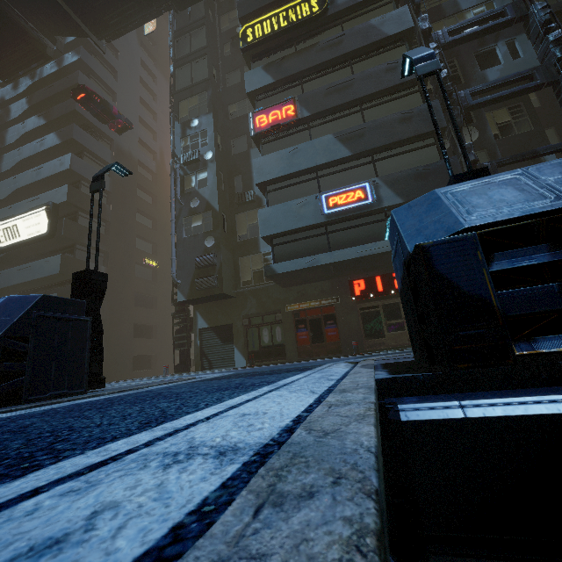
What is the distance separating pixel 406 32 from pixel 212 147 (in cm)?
1200

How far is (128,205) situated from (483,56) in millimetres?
29912

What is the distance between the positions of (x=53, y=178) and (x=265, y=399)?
30675 millimetres

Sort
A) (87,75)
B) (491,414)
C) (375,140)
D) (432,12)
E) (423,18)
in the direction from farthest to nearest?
1. (87,75)
2. (432,12)
3. (423,18)
4. (375,140)
5. (491,414)

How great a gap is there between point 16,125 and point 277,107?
28.4 meters

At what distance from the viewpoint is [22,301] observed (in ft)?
17.5

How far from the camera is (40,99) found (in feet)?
87.2

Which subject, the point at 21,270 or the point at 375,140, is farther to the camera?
the point at 21,270

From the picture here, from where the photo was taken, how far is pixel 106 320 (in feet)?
77.3

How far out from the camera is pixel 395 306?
1437 centimetres

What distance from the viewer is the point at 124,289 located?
85.0 ft

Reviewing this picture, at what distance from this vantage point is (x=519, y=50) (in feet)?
49.1

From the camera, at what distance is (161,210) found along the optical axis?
109ft

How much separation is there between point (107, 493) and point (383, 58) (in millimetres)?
18847

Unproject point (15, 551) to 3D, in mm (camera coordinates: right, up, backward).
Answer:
(-471, -479, -498)

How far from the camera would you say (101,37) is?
72.8 ft

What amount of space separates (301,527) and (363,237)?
12.9m

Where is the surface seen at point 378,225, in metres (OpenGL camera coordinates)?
(4.31, 2.48, -12.48)

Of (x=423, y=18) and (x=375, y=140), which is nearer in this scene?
(x=375, y=140)

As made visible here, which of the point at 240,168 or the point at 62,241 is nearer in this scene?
the point at 240,168

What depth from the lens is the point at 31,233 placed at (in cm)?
2208

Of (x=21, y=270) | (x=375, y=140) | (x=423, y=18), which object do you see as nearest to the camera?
(x=375, y=140)

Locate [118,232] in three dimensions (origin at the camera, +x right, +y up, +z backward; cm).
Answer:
(-1534, 459, -2647)
